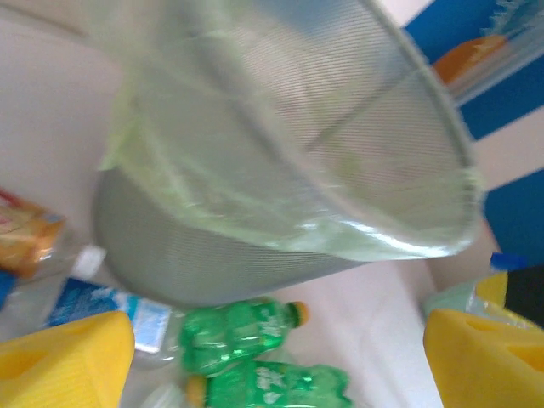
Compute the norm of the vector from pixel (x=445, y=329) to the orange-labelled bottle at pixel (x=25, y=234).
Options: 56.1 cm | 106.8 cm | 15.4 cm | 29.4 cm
29.4 cm
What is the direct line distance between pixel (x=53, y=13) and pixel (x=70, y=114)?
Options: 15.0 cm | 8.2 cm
15.0 cm
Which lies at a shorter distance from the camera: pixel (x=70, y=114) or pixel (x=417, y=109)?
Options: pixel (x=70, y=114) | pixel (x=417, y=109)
pixel (x=417, y=109)
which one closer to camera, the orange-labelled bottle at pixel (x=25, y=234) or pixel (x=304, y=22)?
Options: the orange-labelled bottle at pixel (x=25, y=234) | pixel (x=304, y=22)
the orange-labelled bottle at pixel (x=25, y=234)
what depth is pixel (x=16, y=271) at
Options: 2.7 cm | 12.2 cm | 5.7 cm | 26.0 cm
26.0 cm
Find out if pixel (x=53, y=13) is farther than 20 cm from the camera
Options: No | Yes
Yes
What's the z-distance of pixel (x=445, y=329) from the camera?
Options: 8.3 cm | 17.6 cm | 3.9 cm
8.3 cm
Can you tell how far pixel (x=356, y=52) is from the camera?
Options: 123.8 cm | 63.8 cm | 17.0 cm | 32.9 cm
32.9 cm
